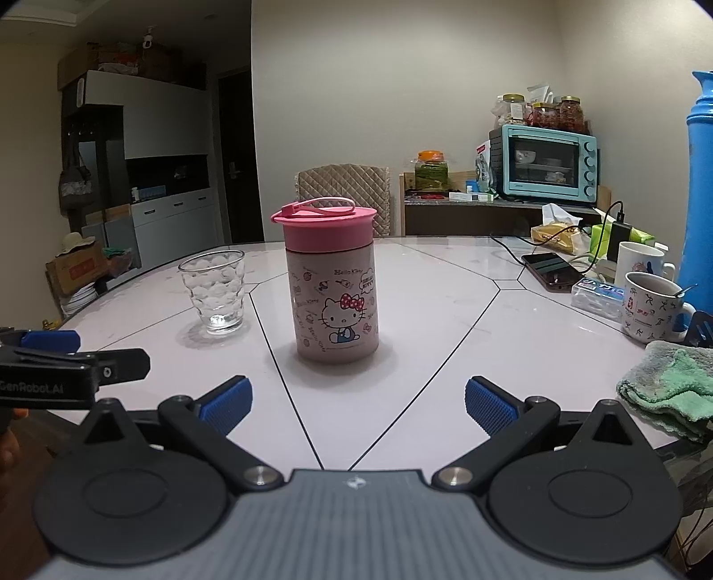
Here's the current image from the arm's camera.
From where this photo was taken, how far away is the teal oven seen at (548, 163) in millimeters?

1074

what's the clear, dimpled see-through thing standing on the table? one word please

glass

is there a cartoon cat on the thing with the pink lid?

yes, there is

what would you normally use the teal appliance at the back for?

it's normally used for baking, toasting or heating food.

